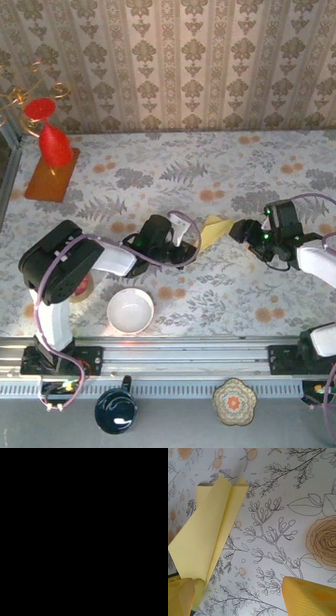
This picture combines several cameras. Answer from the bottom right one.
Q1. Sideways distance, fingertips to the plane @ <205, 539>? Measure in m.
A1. Left: 0.04 meters

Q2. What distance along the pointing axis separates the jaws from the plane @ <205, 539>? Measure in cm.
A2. ~7 centimeters

